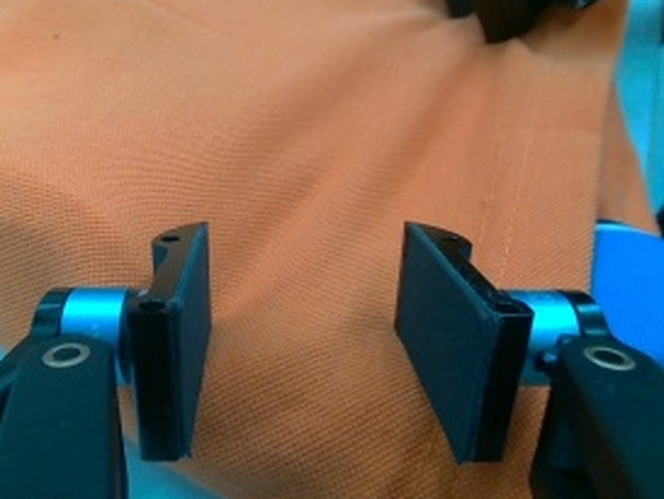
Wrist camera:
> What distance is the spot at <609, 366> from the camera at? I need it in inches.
2.9 inches.
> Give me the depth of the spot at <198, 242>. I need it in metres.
0.093 metres.
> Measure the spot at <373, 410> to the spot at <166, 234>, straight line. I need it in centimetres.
4.8 centimetres.
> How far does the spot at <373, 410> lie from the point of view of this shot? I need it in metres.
0.091 metres.
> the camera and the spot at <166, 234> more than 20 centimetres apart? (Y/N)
N.
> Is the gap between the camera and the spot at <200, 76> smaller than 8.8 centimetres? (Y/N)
N.
